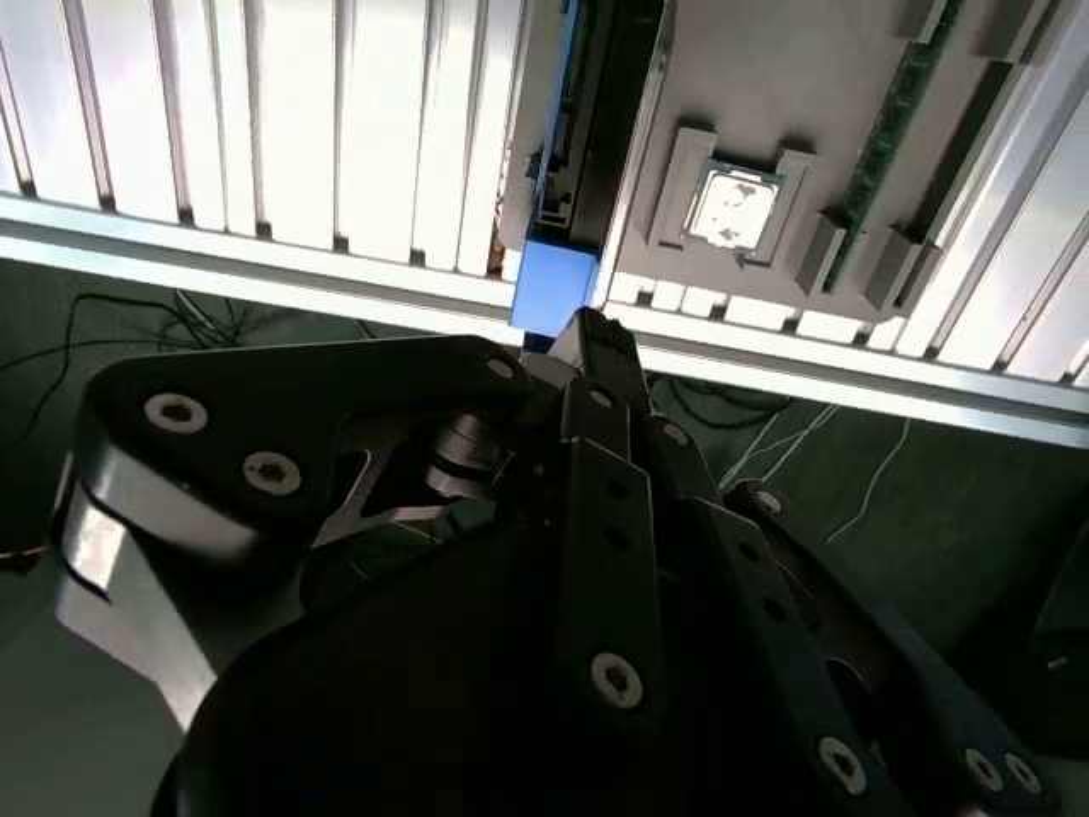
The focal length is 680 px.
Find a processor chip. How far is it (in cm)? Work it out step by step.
Pixel: (735, 199)
Opposite edges: (720, 247), (743, 169)
Size in pixels = √((743 - 720)² + (247 - 169)²) = 81 px
True size ≈ 3.6 cm
Depth = focal length · true size / size in pixels = 680 · 3.6 / 81 = 30.2 cm
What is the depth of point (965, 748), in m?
0.08
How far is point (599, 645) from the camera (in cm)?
6.9
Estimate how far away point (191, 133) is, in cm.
31.9
